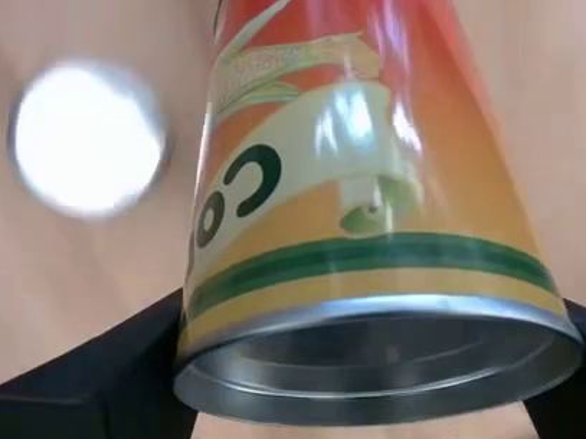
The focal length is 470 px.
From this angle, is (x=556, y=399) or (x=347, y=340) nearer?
(x=556, y=399)

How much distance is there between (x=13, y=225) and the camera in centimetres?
31.2

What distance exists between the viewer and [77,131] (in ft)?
0.72

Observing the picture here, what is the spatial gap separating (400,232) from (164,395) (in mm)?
48

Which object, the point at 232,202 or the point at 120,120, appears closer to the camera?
the point at 232,202

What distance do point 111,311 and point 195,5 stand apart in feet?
0.71

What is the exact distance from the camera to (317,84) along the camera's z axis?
0.261ft

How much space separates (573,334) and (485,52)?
337mm

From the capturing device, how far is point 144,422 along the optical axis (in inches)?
2.83

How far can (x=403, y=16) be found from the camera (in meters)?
0.09

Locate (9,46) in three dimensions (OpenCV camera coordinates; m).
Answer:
(-0.176, -0.108, 0.299)

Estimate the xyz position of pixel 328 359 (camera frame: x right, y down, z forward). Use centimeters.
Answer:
(0.8, 3.1, 10.4)

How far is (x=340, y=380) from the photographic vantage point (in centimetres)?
10.5

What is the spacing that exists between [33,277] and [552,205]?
397 millimetres

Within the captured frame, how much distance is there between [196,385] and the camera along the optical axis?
8.6 cm

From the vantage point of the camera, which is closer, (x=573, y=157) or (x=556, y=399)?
(x=556, y=399)

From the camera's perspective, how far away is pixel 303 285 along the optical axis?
6.5 cm
